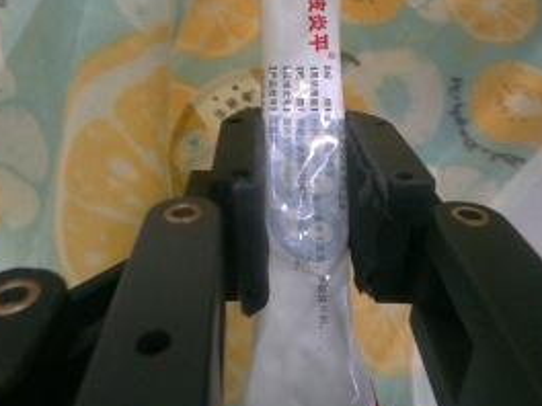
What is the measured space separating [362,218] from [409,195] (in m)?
0.01

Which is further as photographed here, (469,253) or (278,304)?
(278,304)

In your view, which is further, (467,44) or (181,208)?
(467,44)

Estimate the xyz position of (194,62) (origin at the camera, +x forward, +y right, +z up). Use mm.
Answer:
(181, -32, 58)

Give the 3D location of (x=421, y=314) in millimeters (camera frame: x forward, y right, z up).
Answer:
(82, 28, -21)

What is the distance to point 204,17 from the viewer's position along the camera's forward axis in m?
0.19

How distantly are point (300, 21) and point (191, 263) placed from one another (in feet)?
0.18

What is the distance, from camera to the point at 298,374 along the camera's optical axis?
0.09 m

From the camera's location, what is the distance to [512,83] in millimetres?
196

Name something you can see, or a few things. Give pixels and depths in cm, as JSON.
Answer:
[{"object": "white tube", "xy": [304, 150], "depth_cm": 9.0}]

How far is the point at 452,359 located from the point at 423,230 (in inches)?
0.87

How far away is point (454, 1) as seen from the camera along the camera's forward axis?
20.7 centimetres

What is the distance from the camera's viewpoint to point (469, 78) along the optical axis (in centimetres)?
19.5

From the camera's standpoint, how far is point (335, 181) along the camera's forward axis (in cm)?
9.2

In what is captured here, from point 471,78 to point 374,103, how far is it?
0.05m

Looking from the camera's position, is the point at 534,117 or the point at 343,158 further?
the point at 534,117

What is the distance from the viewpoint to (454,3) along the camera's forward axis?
20.7 centimetres

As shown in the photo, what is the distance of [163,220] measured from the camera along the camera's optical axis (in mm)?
75
